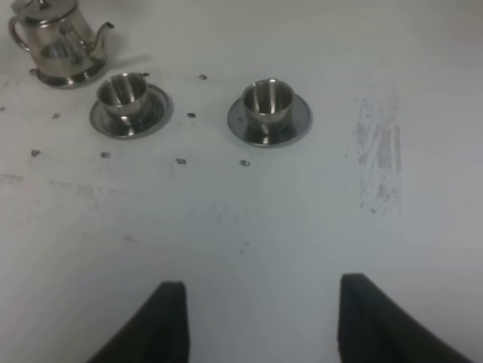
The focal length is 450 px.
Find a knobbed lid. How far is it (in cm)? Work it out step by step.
Pixel: (38, 13)
Endpoints: (16, 12), (69, 12)
Size in pixels = 69 - 16 = 53 px
Physical size ~ 6.6 cm
Depth = focal length * physical size / size in pixels = 450 * 6.6 / 53 = 56.0 cm
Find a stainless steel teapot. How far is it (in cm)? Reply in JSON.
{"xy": [68, 53], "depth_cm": 56.3}
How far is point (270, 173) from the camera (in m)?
0.476
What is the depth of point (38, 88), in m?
0.604
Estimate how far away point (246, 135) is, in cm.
50.7
